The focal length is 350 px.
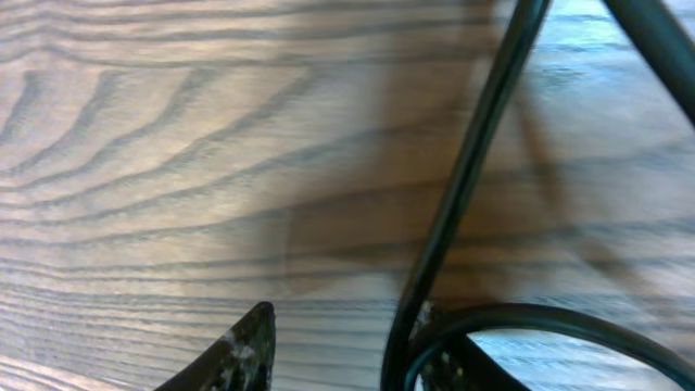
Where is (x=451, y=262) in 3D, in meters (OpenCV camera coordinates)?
(0.026, 0.017, 0.088)

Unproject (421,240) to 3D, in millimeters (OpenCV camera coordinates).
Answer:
(18, 11, 89)

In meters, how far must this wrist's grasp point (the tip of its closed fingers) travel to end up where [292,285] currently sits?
0.02

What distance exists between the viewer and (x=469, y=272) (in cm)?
8.8

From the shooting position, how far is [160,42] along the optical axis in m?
0.09

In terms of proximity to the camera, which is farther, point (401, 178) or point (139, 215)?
point (139, 215)

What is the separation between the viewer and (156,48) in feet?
0.31

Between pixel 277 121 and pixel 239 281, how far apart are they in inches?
2.05

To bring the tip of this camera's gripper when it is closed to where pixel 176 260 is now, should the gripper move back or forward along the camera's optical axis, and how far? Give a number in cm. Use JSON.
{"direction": "forward", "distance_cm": 1.9}

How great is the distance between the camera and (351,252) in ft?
0.31

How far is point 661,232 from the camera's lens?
0.241 ft

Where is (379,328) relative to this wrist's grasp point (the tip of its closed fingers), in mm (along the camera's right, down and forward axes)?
(10, 4, 5)

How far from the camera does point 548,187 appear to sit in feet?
0.25

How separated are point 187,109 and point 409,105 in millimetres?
61

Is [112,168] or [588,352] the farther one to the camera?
[112,168]

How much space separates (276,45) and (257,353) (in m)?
0.07

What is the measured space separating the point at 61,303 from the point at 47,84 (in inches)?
3.36

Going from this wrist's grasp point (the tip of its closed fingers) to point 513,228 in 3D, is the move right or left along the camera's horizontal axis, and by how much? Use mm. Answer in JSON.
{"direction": "right", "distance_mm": 39}

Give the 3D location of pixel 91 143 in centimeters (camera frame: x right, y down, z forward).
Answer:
(-8.1, -1.7, 11.0)

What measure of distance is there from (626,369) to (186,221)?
12.4 cm

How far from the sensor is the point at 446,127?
7.9 cm

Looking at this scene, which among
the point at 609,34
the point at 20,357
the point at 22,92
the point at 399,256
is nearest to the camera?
the point at 609,34

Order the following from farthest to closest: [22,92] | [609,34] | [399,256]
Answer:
[22,92] > [399,256] > [609,34]

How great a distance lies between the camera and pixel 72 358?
0.482 feet

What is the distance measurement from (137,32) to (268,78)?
41mm

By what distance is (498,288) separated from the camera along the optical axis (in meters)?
0.09
